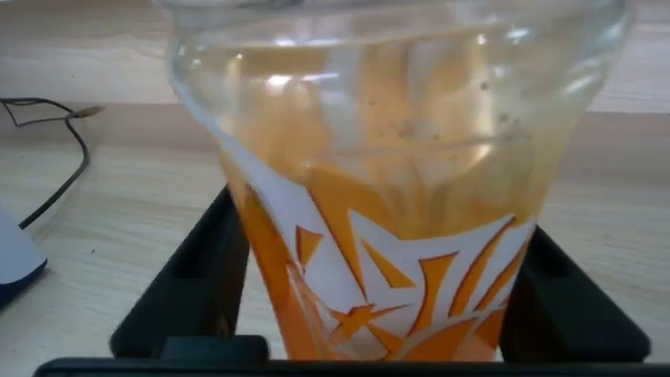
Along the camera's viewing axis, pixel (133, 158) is 34.6 cm out.
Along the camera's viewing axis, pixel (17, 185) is 33.1 cm out.
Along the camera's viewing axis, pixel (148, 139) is 38.1 cm out.
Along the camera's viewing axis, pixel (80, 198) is 30.1 cm out.
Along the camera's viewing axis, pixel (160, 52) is 43.8 cm out.
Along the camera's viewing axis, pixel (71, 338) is 17.9 cm out.
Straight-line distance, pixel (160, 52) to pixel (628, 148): 50.8 cm.
